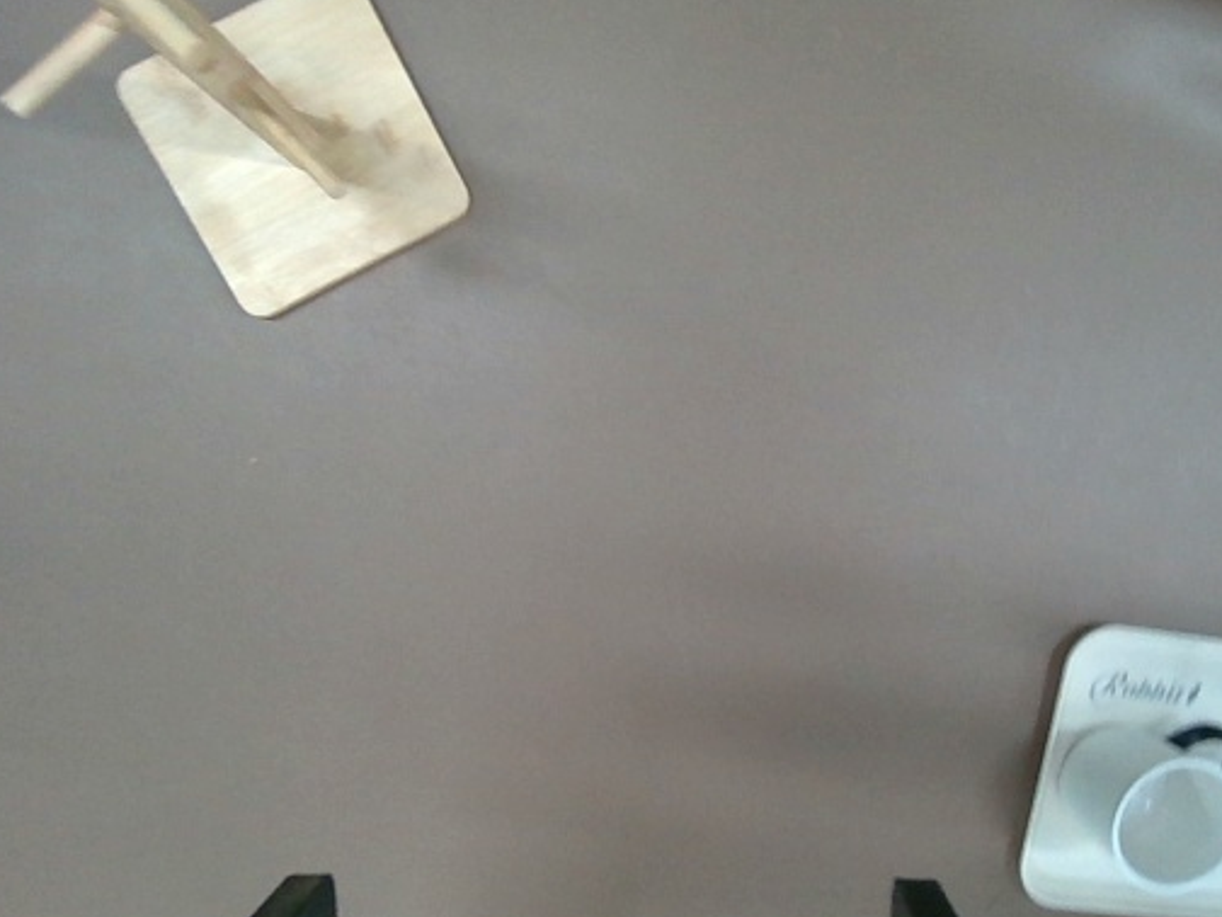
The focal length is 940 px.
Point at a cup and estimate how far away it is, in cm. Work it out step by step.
Location: (1162, 801)
Edges: (1153, 730), (1157, 890)
Apparent size = √((1157 - 1153)² + (890 - 730)²) = 160 px
Actual size ≈ 11.1 cm
Distance = focal length · actual size / apparent size = 940 · 11.1 / 160 = 65.2 cm
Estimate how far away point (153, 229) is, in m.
0.59
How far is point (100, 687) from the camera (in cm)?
63.5
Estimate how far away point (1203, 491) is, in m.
0.68
